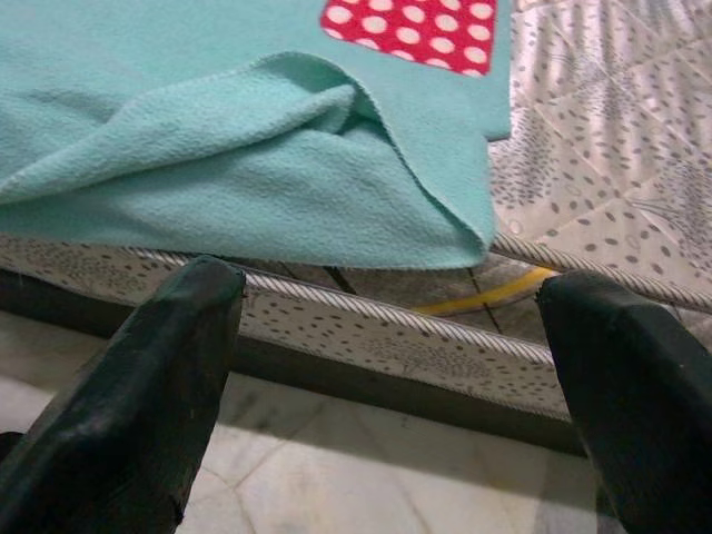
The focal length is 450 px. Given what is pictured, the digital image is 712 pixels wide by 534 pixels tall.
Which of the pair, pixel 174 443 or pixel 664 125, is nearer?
pixel 174 443

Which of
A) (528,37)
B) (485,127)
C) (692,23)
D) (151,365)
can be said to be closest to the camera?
(151,365)

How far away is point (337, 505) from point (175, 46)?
521 mm

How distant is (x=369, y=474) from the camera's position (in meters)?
0.58

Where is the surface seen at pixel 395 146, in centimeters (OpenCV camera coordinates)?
(2.2, -6.7, 25.6)

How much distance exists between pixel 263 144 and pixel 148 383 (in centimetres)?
20.1

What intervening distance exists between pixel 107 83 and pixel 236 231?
10.9 cm

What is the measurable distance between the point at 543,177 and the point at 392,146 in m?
0.12

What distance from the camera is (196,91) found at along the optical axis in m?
0.24

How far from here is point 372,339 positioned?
0.35 metres

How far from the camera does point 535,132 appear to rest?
32.9cm

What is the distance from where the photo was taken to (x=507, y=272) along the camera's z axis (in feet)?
0.90

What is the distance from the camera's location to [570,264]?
0.910 ft

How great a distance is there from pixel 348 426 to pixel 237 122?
0.47m

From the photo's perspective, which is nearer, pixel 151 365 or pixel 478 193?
pixel 151 365

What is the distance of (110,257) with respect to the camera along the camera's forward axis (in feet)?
1.04

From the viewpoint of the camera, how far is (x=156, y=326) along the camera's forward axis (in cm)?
6.6

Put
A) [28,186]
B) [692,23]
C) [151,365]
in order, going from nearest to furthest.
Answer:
1. [151,365]
2. [28,186]
3. [692,23]

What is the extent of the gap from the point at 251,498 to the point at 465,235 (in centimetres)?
45.4

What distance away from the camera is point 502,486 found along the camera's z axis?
607 millimetres

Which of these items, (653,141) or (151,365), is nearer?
(151,365)

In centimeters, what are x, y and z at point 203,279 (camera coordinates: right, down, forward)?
(-2.8, 0.3, 8.4)

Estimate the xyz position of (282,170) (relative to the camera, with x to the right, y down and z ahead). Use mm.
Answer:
(-40, -51, 245)
